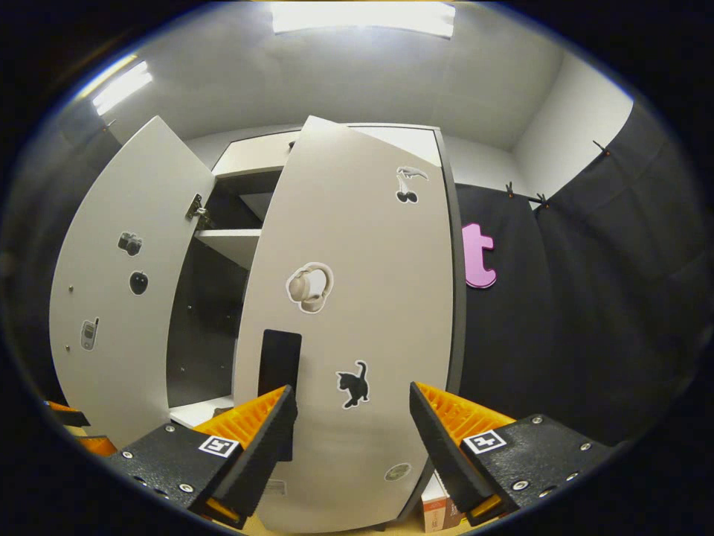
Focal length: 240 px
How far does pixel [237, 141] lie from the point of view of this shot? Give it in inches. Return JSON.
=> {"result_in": 19.3}
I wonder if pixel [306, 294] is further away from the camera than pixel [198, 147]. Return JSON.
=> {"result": false}
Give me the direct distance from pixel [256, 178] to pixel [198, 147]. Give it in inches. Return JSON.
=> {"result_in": 88.1}
